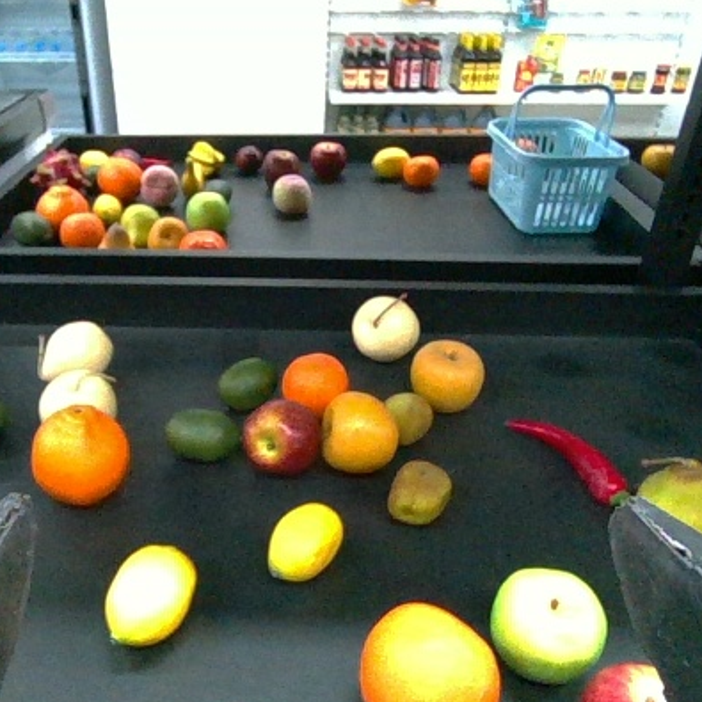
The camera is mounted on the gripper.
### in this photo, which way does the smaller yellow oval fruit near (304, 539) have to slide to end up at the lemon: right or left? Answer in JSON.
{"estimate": "left"}

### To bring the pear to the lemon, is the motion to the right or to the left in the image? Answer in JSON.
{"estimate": "left"}

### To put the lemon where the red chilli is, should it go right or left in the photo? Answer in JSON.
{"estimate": "right"}

